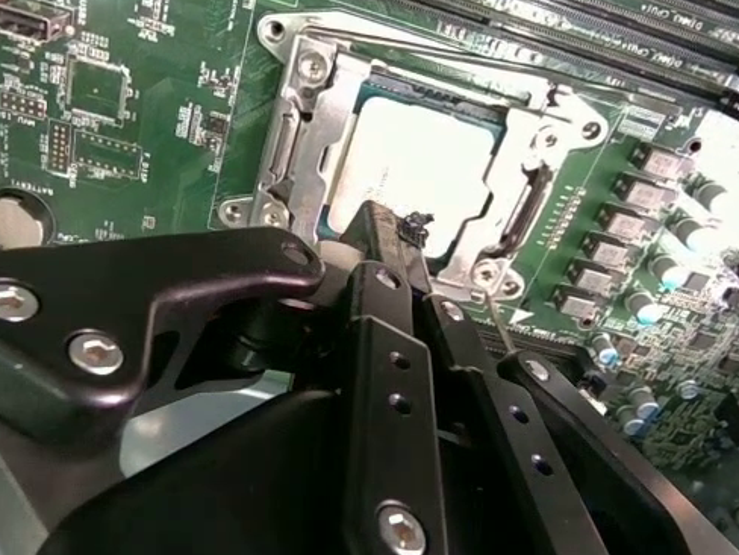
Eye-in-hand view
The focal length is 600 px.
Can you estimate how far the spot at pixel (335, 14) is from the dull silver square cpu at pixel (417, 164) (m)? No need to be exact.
Approximately 0.05 metres.

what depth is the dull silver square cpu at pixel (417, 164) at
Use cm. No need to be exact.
Approximately 17 centimetres.

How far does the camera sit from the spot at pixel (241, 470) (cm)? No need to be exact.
Close to 7 centimetres.

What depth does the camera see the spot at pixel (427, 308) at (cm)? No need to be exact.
It's roughly 13 centimetres from the lens.

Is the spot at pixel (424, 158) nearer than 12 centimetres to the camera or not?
No.

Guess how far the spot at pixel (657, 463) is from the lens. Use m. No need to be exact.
0.25 metres.

